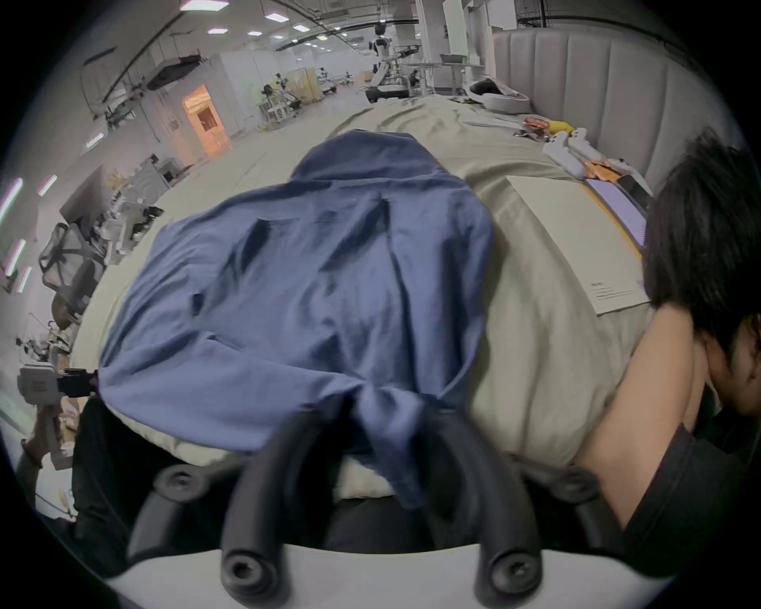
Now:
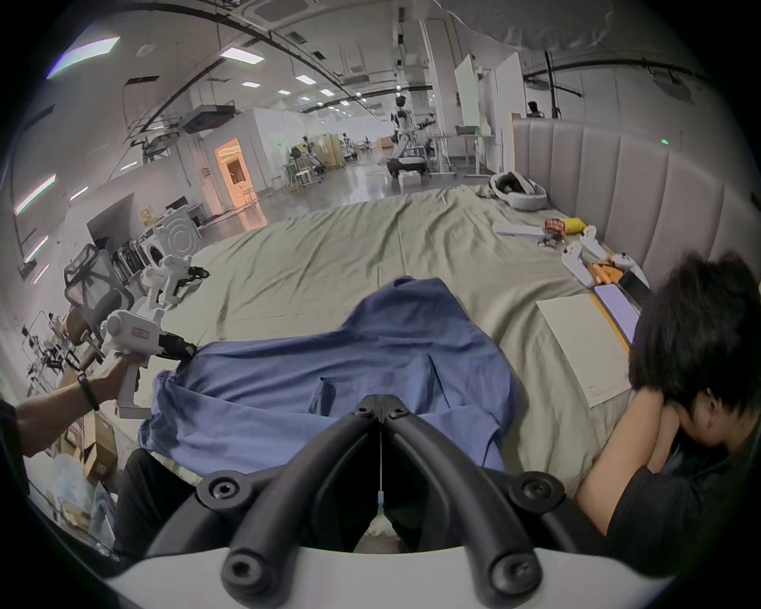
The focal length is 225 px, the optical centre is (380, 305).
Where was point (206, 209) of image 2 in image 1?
[178, 162]
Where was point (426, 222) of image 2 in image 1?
[382, 118]
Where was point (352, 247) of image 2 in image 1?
[294, 147]
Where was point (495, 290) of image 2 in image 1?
[450, 162]
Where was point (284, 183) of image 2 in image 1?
[258, 122]
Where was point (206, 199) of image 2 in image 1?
[177, 151]
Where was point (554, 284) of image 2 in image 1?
[531, 166]
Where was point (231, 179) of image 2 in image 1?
[202, 127]
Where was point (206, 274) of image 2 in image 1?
[160, 211]
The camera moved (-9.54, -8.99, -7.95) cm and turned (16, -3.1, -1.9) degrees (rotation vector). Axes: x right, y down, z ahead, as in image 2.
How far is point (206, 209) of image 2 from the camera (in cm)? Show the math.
Same point in image 1: (178, 162)
Lens distortion: too large to triangulate
Depth by eye ≈ 551.6 cm
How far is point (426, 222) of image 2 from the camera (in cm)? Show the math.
Same point in image 1: (382, 118)
Lens distortion: too large to triangulate
Depth by eye ≈ 66.5 cm
